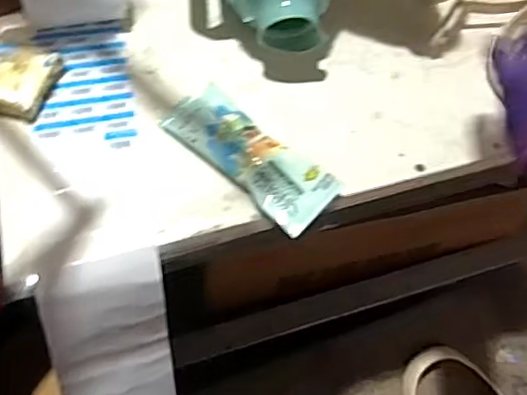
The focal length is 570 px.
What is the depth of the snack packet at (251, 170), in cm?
58.0
